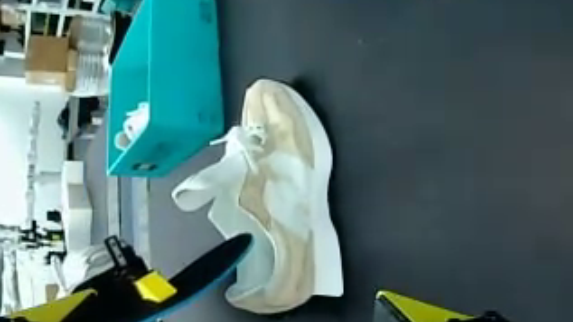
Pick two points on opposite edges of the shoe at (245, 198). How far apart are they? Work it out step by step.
True span: about 16.5 cm
Edges: (177, 204), (326, 191)
Apparent span = sqrt((326 - 177)^2 + (204 - 191)^2) = 150 px
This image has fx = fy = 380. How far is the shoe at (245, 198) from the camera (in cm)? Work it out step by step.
Distance = focal length * true span / apparent span = 380 * 16.5 / 150 = 41.8 cm
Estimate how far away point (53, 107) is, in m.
4.725
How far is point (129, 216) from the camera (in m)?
1.401
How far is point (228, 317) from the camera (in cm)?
61.5
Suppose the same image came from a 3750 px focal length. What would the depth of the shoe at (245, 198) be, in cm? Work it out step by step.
Distance = focal length * true span / apparent span = 3750 * 16.5 / 150 = 412.5 cm
